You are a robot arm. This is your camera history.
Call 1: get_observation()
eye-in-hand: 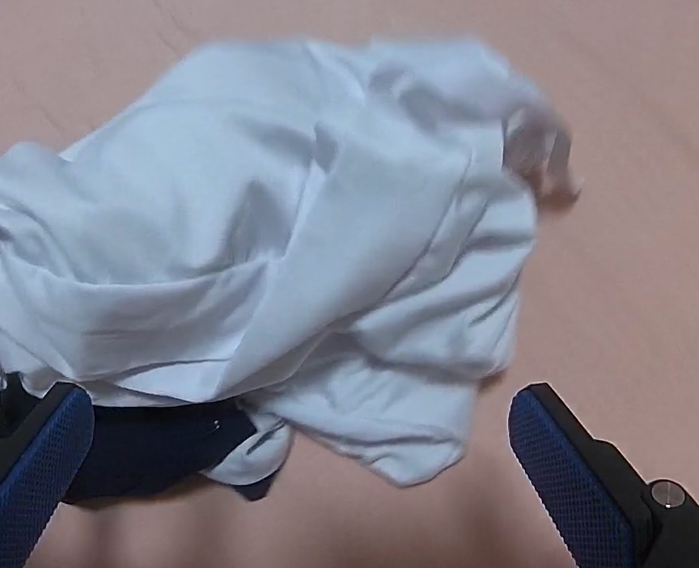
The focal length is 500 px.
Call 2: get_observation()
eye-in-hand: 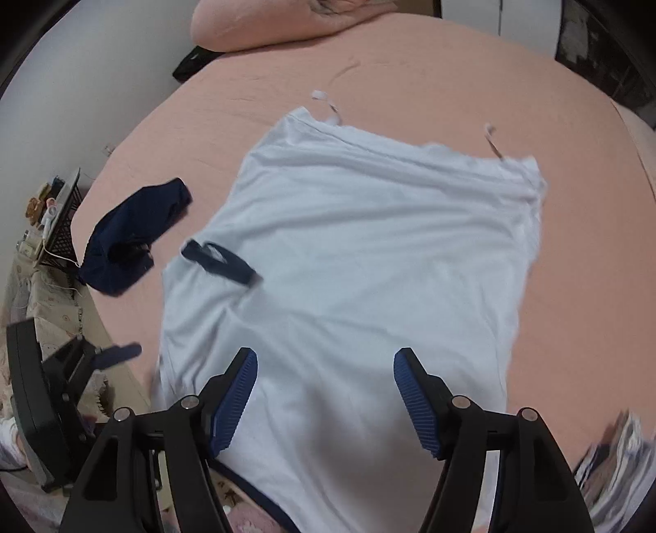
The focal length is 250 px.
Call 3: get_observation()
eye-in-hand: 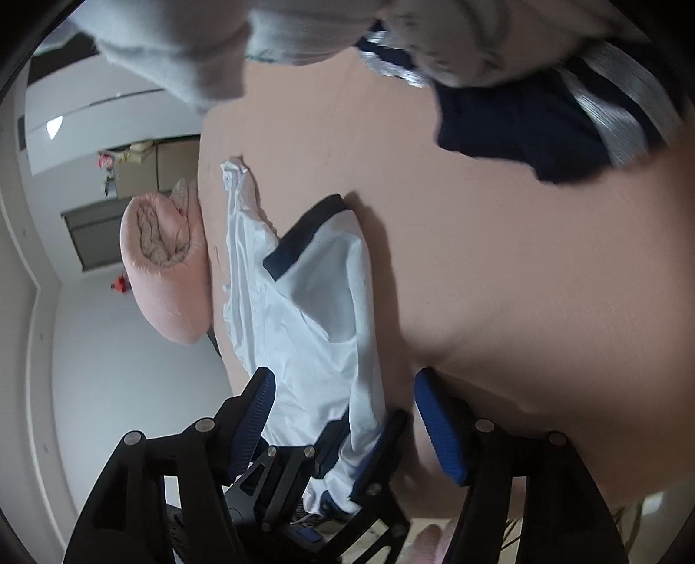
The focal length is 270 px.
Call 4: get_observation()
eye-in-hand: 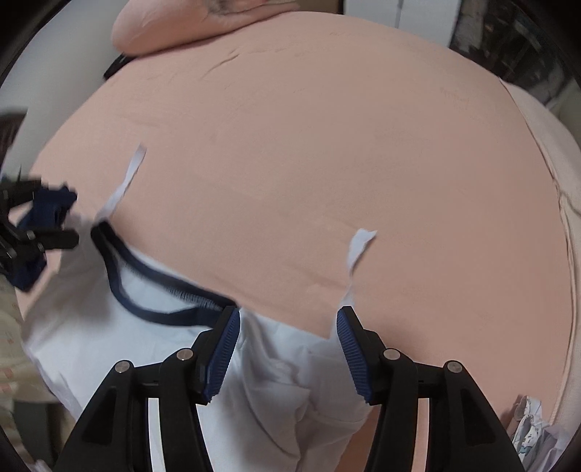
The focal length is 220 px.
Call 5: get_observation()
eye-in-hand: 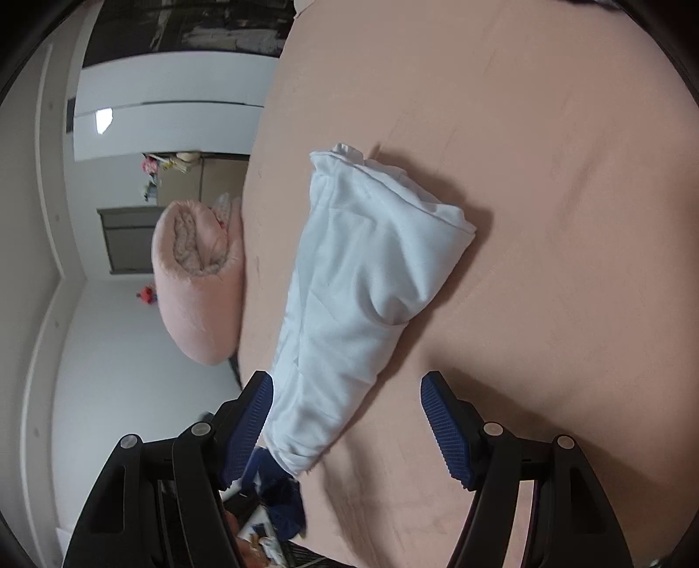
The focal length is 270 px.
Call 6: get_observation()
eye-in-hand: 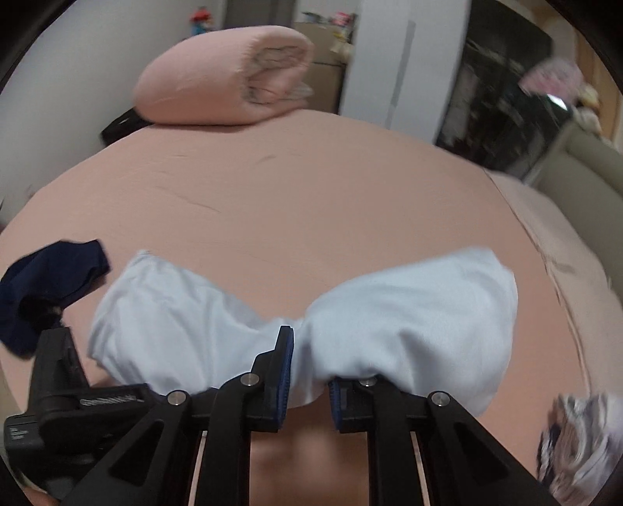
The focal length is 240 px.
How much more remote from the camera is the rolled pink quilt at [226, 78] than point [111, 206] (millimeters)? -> 182 millimeters
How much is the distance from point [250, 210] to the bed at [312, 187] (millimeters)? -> 144 millimeters
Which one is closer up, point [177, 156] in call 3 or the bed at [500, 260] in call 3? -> The bed at [500, 260] in call 3
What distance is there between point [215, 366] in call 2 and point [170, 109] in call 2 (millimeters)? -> 748 millimeters
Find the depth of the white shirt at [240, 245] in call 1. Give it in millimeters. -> 134 millimeters
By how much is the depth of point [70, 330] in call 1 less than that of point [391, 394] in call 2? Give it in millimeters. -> 52 millimeters
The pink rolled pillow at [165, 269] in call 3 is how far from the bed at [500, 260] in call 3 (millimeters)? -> 1038 millimeters
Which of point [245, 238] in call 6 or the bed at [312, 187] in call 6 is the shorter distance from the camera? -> Point [245, 238] in call 6
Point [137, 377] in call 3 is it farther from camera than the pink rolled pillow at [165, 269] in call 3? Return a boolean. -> True
